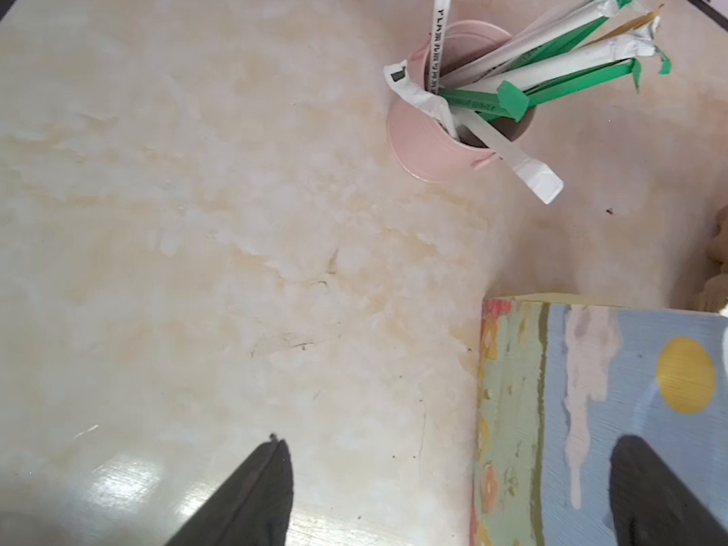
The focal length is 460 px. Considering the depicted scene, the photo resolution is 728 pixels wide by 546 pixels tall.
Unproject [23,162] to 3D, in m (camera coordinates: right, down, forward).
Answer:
(-0.240, -0.078, 0.376)

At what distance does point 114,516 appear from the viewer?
0.382m

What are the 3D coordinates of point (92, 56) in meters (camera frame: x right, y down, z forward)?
(-0.206, -0.159, 0.383)

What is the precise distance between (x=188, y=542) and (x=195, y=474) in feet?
1.116

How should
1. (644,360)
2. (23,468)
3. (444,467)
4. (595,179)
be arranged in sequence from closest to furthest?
(644,360) < (23,468) < (444,467) < (595,179)

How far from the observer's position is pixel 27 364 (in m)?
0.375

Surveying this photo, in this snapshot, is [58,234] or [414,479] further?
[414,479]

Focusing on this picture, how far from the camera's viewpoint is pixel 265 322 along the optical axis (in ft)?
1.307

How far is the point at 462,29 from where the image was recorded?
1.034 ft

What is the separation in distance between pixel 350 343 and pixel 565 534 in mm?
208

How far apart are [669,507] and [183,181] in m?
0.385

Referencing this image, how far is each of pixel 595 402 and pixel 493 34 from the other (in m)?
0.247

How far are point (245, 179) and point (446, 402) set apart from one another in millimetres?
248

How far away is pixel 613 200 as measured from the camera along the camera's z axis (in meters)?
0.453

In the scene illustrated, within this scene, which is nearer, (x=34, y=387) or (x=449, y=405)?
(x=34, y=387)

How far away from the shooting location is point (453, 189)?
0.426m

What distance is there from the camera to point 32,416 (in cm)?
37.5

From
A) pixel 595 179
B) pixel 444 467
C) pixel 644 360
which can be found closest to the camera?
pixel 644 360

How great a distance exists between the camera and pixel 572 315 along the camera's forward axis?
27.2 cm

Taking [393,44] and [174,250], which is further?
[393,44]

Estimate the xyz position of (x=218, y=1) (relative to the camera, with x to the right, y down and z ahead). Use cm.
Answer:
(-12.2, -21.7, 39.6)

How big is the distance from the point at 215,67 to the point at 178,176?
90 millimetres

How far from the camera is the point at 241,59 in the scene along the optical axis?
1.307 ft
